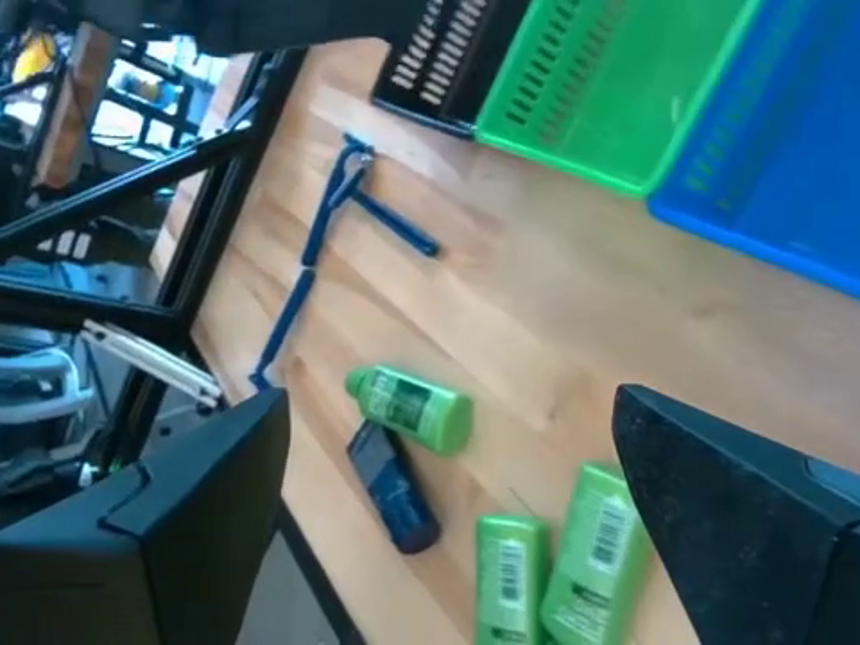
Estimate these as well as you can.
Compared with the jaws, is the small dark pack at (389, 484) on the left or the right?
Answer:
left
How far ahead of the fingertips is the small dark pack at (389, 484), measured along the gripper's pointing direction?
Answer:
8.1 in
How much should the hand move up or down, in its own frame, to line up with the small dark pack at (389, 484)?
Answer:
down 6.5 in
